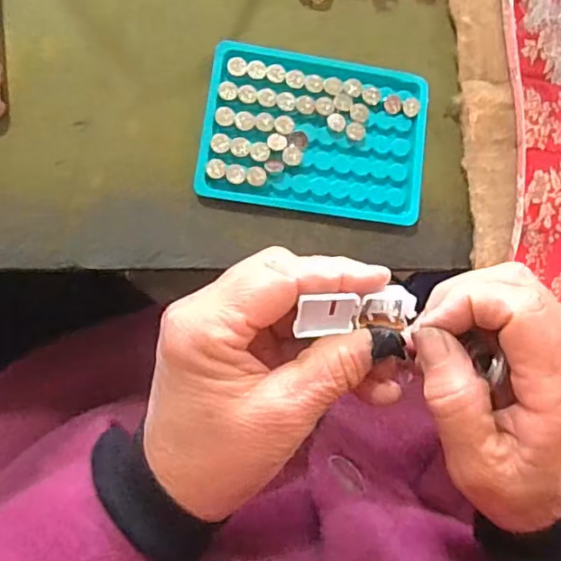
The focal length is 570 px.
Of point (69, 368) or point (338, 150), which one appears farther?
point (69, 368)

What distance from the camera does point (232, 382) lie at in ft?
0.742

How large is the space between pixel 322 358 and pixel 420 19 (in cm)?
24.0

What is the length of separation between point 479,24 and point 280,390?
266mm

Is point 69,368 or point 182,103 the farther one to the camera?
point 69,368

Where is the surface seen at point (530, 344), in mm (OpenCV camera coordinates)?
(99, 25, 221)

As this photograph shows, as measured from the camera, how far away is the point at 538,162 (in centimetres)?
33.6

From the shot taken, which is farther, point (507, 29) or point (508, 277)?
point (507, 29)

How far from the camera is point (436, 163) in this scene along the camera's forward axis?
34.5cm

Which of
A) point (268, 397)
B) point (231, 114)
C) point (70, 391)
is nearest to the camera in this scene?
point (268, 397)

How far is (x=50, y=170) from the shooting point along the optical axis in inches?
12.77

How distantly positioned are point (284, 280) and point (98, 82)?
7.39 inches

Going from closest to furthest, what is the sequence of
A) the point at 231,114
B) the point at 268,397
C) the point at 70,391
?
1. the point at 268,397
2. the point at 231,114
3. the point at 70,391

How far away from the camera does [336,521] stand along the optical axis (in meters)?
0.291

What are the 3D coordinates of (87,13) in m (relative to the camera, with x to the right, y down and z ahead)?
(-0.114, -0.158, 0.328)

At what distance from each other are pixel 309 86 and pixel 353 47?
4.6 centimetres

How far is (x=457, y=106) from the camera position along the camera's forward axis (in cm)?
33.7

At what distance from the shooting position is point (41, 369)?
434 mm

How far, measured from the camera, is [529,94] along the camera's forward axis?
0.338m

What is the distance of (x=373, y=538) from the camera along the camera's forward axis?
29.3cm

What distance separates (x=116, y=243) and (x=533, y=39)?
289mm

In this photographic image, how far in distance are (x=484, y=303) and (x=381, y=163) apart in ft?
0.436

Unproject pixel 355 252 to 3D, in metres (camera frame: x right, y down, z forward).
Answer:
(0.045, -0.017, 0.332)
